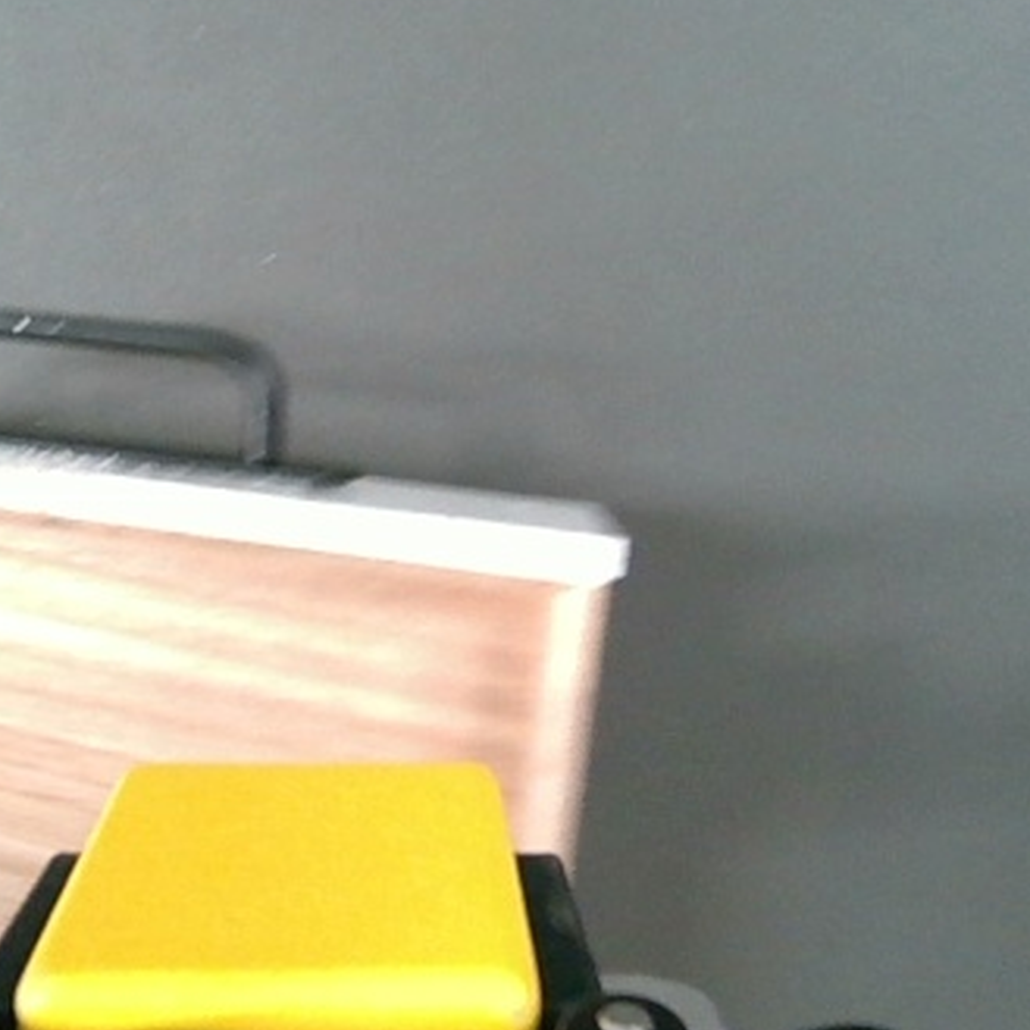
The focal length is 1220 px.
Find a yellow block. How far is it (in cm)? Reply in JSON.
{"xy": [277, 1000], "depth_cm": 11.3}
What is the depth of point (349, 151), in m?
0.42
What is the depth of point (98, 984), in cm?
11.3
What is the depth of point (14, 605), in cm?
37.4
